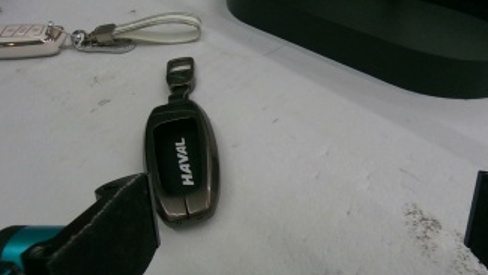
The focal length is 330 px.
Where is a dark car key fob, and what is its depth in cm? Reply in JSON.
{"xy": [182, 154], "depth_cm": 18.5}
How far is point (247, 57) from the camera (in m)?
0.263
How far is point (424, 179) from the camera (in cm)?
17.9
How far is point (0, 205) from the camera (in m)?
0.181
